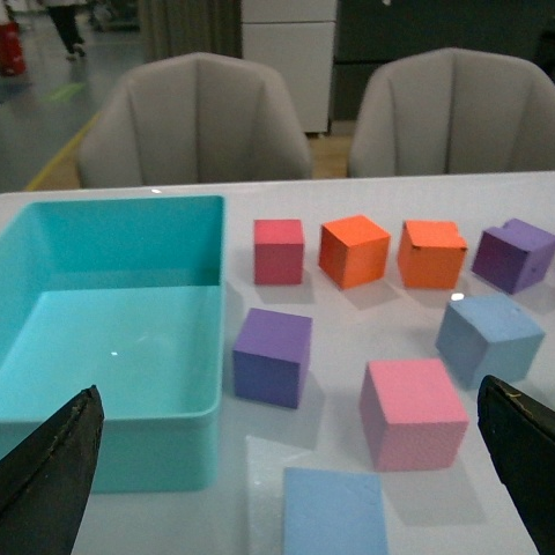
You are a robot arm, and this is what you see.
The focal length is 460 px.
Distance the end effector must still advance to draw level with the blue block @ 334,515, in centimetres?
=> 8.9 cm
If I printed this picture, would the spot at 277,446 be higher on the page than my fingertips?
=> no
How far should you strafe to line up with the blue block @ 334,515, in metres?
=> right: 0.050 m
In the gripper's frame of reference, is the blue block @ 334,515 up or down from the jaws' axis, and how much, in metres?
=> down: 0.185 m
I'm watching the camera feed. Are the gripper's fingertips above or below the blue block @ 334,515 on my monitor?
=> above
